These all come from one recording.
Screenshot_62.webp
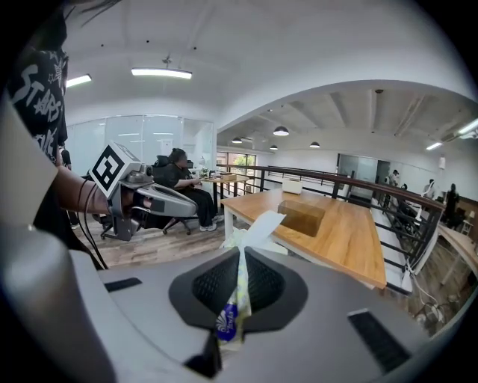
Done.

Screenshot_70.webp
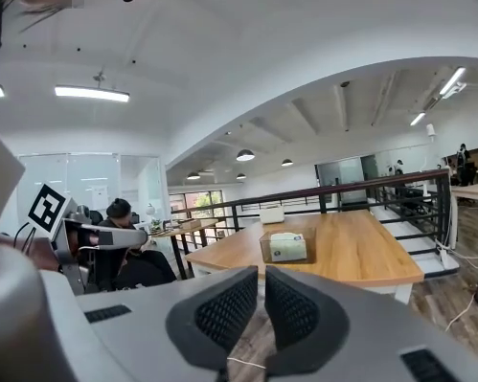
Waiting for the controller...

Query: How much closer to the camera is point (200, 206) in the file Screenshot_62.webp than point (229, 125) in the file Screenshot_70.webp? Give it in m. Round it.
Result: 0.5
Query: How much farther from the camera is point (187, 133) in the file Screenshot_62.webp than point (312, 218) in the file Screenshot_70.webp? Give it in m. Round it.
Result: 2.0
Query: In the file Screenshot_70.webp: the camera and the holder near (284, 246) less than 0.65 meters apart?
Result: Yes.
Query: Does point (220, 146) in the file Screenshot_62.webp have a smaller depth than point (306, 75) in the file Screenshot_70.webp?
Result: No.
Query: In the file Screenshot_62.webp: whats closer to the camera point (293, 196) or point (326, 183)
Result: point (293, 196)
